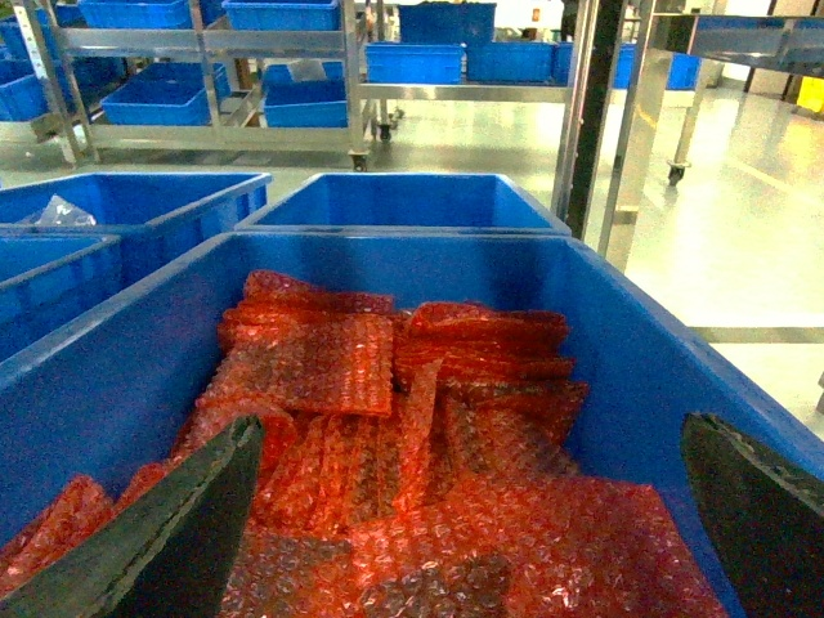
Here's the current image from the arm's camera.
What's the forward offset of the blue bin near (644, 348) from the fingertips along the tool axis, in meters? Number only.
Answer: 0.191
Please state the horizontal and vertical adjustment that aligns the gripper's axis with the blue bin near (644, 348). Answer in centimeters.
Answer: right by 12.5, then down by 10.2
